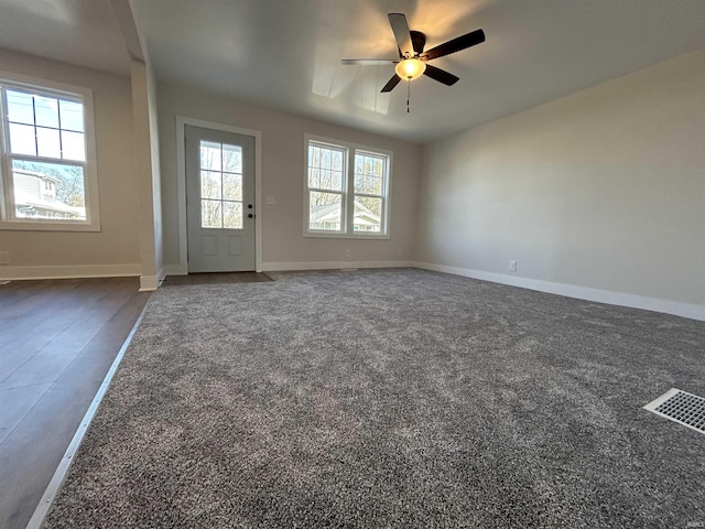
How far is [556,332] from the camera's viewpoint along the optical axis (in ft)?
6.98

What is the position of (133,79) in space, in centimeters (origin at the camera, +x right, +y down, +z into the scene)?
(-215, -182, 287)

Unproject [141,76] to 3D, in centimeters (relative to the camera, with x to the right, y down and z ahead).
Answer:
(-209, -186, 289)

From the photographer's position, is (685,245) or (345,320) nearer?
(345,320)

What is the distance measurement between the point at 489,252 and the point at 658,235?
1.89 m

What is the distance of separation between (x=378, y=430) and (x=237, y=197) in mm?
4078

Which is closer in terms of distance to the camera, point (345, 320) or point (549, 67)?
point (345, 320)

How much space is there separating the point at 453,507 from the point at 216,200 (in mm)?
4386

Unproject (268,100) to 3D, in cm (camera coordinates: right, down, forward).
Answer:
(-117, -228, 405)

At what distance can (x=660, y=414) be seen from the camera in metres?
1.15

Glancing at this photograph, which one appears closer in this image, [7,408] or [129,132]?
[7,408]

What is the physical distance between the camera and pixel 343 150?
5086 mm

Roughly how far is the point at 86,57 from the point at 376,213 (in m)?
4.36

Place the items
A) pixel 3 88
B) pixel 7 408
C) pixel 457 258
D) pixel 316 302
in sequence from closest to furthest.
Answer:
pixel 7 408, pixel 316 302, pixel 3 88, pixel 457 258

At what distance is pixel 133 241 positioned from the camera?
3.92 m

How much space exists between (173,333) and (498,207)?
4412 millimetres

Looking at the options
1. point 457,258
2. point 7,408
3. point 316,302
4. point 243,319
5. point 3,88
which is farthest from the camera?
point 457,258

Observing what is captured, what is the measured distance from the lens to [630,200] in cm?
309

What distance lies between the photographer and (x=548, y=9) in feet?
7.31

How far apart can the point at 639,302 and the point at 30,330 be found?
5135 mm

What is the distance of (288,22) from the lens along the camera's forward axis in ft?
8.17

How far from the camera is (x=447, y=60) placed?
2.92 m

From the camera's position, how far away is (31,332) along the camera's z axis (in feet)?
5.86
